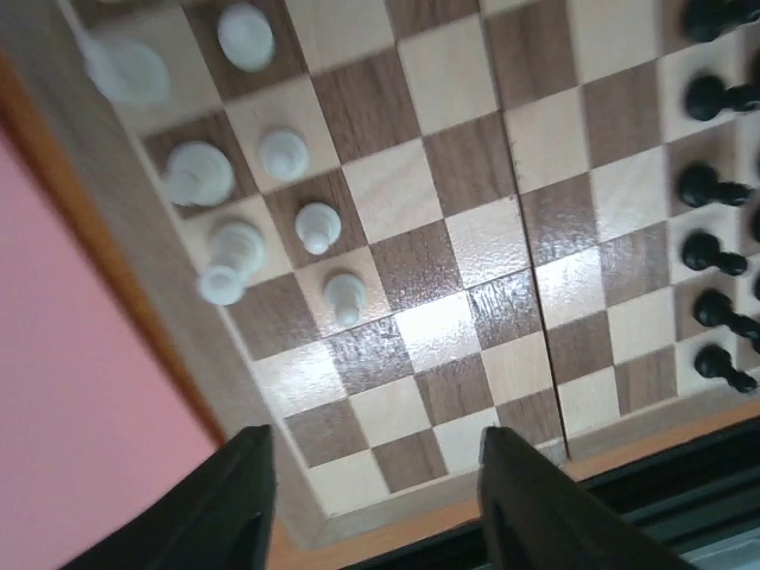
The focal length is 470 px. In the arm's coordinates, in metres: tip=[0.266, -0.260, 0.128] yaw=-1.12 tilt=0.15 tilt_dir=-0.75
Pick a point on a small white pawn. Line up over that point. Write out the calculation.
Small white pawn: pixel (344, 290)
Going straight down, the gripper lands at: (345, 292)
Gap right in the picture ≈ 0.000 m
Gap up in the picture ≈ 0.001 m
Picture right, in the arm's axes = (cos(yaw), sin(yaw)) = (cos(-1.12), sin(-1.12)) = (0.436, -0.900)
Picture up, in the arm's axes = (-sin(yaw), cos(yaw)) = (0.900, 0.436)
Move = gap right × picture right + gap up × picture up = 0.000 × (0.436, -0.900) + 0.001 × (0.900, 0.436) = (0.001, 0.000) m
Target = tip + move = (0.266, -0.260) + (0.001, 0.000) = (0.267, -0.260) m
Length of the move = √(0.001² + 0.000²) = 0.001 m
Already lined up (within 0.02 m)? 0.001 < 0.02, so yes
